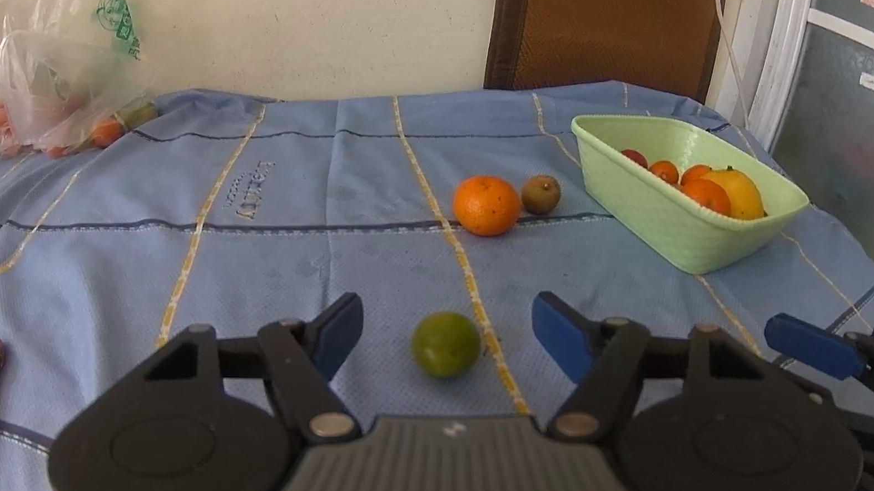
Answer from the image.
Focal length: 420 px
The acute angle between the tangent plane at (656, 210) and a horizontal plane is 68°.
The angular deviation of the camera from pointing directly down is 54°.
